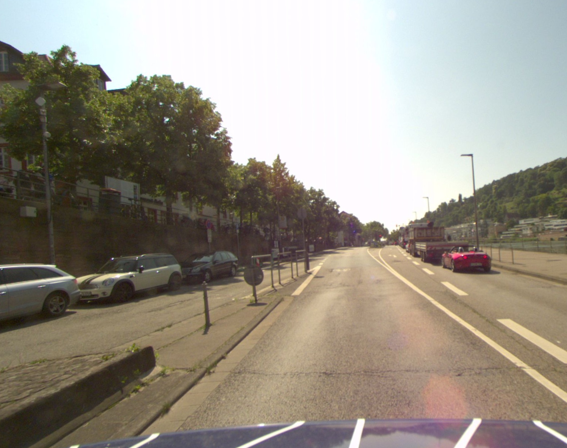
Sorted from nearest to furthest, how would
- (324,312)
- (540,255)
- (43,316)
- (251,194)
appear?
(324,312) → (43,316) → (540,255) → (251,194)

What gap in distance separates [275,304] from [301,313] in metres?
1.41

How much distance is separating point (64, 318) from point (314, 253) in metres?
33.6

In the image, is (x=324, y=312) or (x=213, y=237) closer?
(x=324, y=312)

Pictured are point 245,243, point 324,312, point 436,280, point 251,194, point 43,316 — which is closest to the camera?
point 324,312

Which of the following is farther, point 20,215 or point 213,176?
point 213,176

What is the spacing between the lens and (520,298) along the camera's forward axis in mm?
7863

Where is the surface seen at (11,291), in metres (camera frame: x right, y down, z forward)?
(-6.02, 1.60, 9.48)

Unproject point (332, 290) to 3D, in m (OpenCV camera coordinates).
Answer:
(1.86, 2.40, 12.27)

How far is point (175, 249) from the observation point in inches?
791

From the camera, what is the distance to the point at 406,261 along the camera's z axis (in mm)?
23763

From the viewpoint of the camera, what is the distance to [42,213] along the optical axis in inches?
539

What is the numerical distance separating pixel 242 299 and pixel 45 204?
7.27 meters

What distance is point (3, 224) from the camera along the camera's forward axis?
494 inches

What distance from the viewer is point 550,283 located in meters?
9.84

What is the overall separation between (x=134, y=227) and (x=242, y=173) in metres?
14.7

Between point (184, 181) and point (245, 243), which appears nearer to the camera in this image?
point (184, 181)

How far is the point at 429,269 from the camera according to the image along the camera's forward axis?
16.8 metres

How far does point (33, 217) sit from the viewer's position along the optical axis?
520 inches

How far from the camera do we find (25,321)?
9750mm

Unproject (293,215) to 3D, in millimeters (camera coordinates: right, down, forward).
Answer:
(1529, -923, 38404)

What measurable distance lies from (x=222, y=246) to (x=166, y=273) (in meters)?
10.3

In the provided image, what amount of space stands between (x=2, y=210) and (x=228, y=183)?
13620mm
